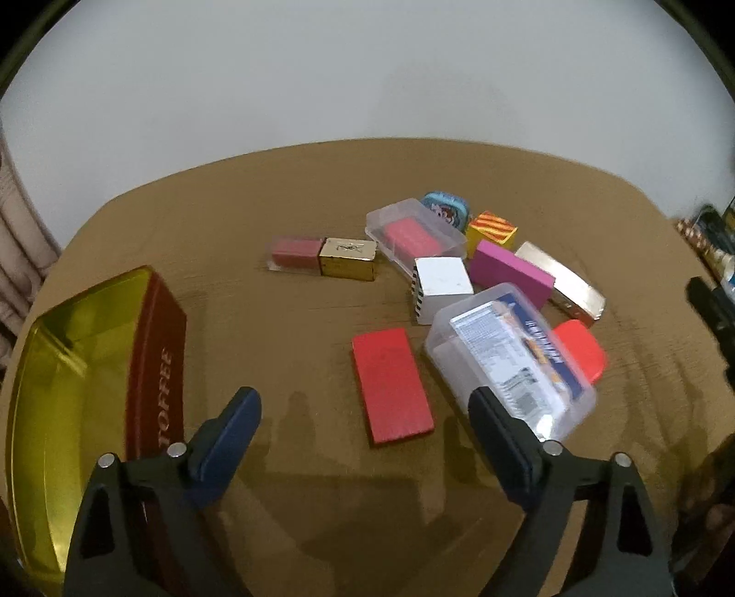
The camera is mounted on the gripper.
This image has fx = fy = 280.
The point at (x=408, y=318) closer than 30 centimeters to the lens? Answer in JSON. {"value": true}
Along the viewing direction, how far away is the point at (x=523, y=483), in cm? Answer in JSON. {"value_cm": 5.7}
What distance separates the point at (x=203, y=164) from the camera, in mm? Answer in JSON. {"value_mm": 374}
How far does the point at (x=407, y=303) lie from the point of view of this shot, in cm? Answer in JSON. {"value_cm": 18.9}
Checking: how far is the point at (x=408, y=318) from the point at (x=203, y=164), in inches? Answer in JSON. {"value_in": 17.1}
